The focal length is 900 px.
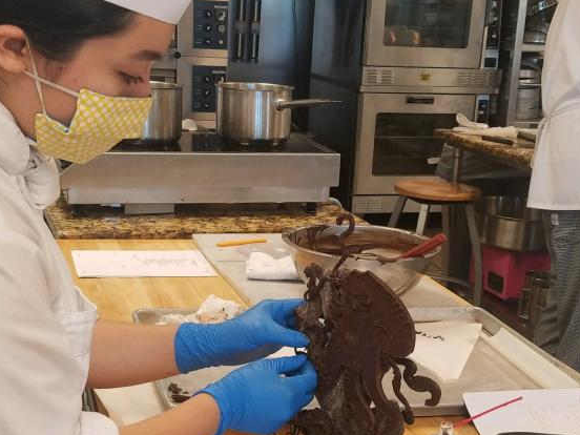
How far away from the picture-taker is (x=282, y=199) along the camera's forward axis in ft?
9.40

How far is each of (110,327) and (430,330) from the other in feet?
2.24

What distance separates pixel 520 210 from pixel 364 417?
11.5 ft

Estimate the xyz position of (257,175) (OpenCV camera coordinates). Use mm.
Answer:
(-98, -128, 2792)

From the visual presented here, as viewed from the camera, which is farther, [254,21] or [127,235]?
[254,21]

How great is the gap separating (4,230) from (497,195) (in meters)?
3.84

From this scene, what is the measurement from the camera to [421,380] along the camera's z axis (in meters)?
1.15

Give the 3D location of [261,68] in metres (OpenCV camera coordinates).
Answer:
(-0.20, -1.05, 6.38)

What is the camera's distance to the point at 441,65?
5.66 m

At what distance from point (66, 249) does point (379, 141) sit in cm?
350

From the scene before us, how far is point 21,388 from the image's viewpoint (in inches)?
36.5

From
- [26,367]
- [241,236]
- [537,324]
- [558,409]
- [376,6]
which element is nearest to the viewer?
[26,367]

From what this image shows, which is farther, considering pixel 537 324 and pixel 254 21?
pixel 254 21

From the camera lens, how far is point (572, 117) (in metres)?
2.98

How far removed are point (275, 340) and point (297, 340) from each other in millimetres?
59

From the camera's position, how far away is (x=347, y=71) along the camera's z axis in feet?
18.7

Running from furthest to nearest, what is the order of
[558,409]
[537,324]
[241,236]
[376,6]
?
[376,6], [537,324], [241,236], [558,409]

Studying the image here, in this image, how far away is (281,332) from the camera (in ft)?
4.50

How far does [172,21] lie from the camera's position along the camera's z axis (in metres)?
1.19

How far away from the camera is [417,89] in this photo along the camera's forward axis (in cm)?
564

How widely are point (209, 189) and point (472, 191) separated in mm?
1851

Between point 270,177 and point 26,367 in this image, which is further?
point 270,177

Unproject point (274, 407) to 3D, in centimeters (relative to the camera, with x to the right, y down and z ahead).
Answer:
(-2, 25, 116)
